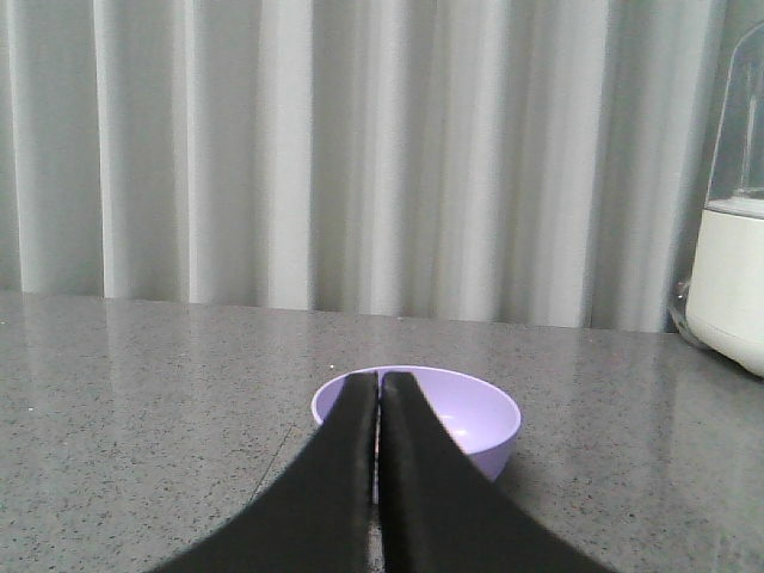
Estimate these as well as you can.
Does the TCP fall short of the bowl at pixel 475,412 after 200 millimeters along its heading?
Yes

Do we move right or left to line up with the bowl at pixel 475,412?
Right

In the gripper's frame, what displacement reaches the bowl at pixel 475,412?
Right by 69 millimeters / down by 175 millimeters / forward by 251 millimeters

